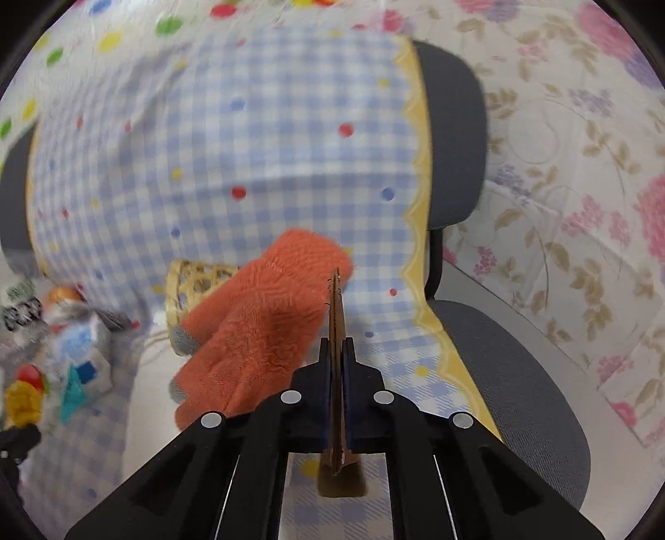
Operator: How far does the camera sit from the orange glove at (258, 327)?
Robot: 17.6 centimetres
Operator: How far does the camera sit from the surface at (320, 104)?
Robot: 22.0 centimetres
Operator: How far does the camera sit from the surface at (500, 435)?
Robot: 15.3 centimetres
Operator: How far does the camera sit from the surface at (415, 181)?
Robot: 26.3 centimetres
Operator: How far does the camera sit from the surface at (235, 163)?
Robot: 22.6 centimetres
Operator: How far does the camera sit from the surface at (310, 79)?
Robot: 20.8 centimetres
